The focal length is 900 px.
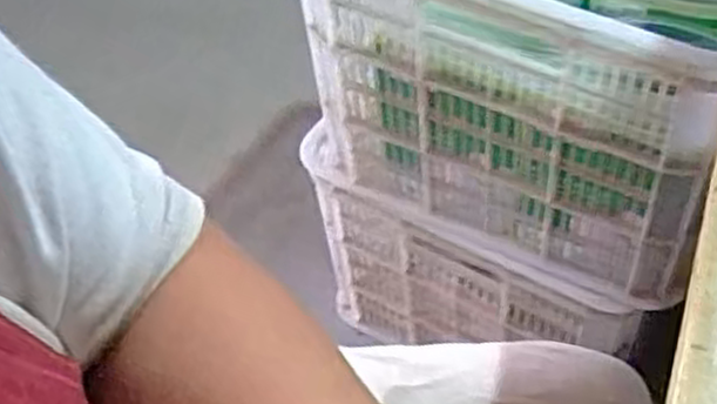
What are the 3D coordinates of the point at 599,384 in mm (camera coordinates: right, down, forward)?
(164, 124, 591)

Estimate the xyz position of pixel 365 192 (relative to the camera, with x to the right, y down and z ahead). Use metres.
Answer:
(0.011, -0.010, 0.962)

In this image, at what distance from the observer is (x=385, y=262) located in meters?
1.039

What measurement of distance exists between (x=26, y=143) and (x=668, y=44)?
45.8 centimetres

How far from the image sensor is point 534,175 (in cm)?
80.8

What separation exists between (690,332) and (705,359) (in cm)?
1.3

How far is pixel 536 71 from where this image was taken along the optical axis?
0.709 meters

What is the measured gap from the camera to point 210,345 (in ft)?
1.056

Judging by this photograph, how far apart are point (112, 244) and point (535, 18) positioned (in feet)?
1.398

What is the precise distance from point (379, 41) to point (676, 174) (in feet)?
0.911

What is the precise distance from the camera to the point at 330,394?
0.312m

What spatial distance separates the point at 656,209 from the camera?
0.743 m

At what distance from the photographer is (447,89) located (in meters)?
0.771

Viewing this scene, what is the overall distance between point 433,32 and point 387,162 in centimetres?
20.8

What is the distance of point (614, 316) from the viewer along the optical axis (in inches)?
34.32

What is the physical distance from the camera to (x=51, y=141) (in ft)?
0.971

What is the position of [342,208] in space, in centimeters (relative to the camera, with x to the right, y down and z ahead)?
(-1.5, 0.7, 101.7)
